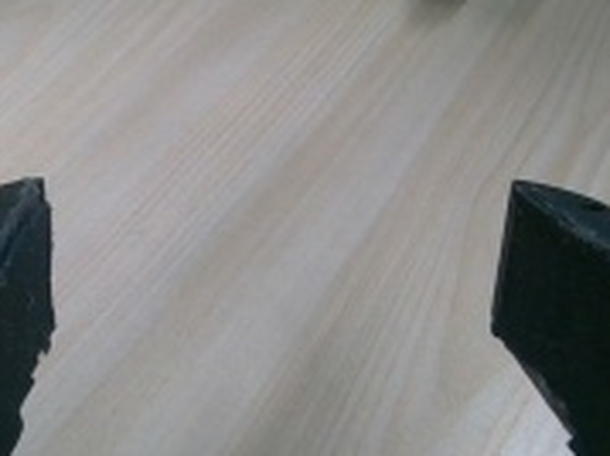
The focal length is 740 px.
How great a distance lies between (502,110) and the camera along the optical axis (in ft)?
0.78

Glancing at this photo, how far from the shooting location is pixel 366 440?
6.62 inches

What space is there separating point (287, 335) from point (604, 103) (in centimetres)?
13.6

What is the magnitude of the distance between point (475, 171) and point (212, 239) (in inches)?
3.16

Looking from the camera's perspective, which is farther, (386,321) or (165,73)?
(165,73)

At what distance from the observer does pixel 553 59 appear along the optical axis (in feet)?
0.84

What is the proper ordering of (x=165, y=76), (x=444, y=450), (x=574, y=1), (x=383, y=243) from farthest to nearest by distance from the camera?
1. (x=574, y=1)
2. (x=165, y=76)
3. (x=383, y=243)
4. (x=444, y=450)

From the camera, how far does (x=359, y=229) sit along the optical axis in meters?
0.20

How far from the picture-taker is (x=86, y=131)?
20.5 cm

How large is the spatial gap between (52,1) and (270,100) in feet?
0.27

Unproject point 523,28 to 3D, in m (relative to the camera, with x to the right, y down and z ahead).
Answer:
(0.074, -0.069, 0.263)

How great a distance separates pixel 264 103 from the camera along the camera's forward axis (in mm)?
223

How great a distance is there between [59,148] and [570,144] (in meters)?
0.15

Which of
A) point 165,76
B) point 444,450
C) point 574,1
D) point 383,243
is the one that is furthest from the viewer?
point 574,1

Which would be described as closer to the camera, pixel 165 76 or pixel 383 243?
pixel 383 243

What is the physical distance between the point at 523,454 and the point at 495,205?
0.07 metres

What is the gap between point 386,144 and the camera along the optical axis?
0.724 feet

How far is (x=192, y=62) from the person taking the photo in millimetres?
227

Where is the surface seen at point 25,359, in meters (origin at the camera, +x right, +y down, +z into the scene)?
(-0.034, 0.016, 0.086)

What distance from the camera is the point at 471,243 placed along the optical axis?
205 mm

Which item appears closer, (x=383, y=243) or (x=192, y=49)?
(x=383, y=243)

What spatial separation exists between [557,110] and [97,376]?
0.16 meters

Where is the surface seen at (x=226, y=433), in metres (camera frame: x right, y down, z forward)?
(-0.018, 0.045, 0.163)
